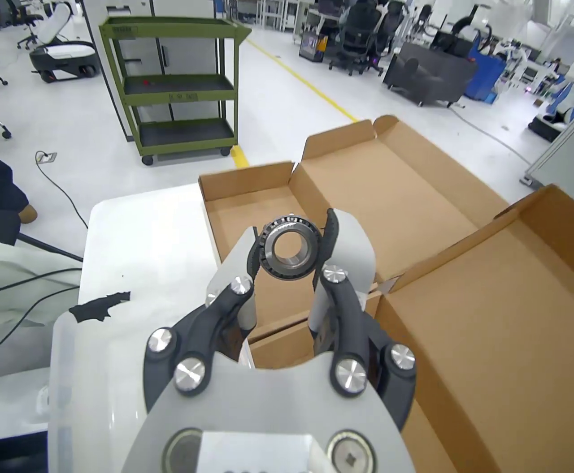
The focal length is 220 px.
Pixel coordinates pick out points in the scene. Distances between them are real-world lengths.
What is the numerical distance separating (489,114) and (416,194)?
12.309 feet

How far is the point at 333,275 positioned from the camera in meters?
0.085

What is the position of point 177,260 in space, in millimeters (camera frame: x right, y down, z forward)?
(-184, 60, 380)

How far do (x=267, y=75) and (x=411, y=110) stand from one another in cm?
175.9

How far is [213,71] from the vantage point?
133.3cm

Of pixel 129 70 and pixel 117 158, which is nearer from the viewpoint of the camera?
pixel 129 70

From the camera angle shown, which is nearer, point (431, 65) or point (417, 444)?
point (417, 444)

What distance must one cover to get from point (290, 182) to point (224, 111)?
4.347 feet

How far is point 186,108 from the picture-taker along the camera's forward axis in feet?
4.774

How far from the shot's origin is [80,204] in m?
1.122

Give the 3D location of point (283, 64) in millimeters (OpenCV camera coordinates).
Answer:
(31, -2263, 2892)

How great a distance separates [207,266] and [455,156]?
7.857ft

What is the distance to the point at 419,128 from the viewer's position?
2133 millimetres

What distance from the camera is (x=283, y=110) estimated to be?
1998 millimetres

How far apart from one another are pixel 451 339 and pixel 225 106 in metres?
1.716

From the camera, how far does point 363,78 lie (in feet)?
9.508

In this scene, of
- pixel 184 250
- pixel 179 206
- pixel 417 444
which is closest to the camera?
pixel 417 444

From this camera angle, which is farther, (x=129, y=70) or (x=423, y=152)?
(x=129, y=70)

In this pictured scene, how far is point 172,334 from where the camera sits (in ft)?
0.234

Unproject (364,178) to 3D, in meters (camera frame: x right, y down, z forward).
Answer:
(0.169, -0.100, 0.430)

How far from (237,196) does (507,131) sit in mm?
3699

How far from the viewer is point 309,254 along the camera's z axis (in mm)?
117

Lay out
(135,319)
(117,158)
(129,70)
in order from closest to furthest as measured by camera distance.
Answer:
1. (135,319)
2. (129,70)
3. (117,158)
